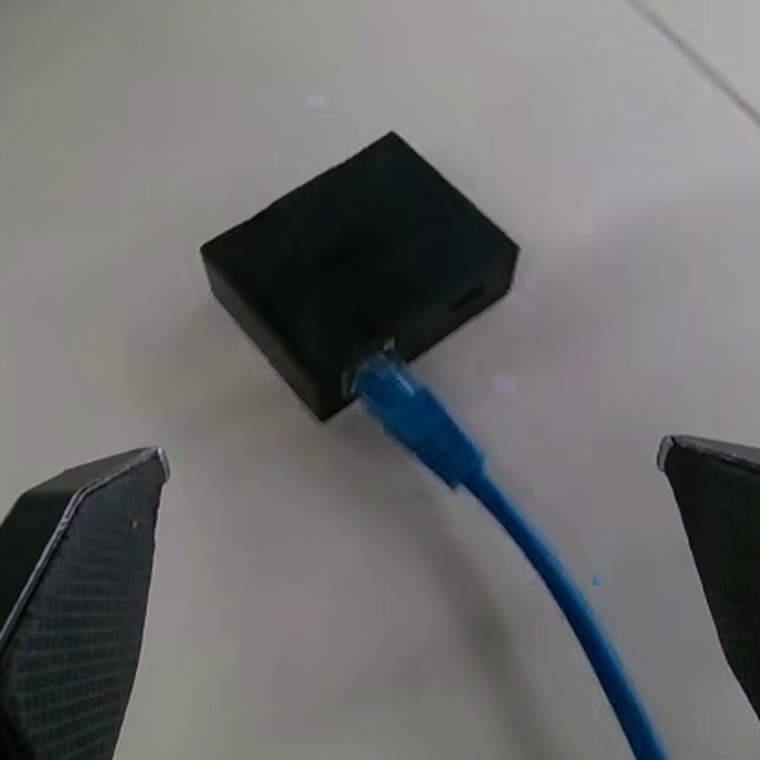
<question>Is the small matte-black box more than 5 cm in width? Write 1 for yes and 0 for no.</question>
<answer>1</answer>
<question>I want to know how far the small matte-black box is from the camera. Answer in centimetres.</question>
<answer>17.2</answer>
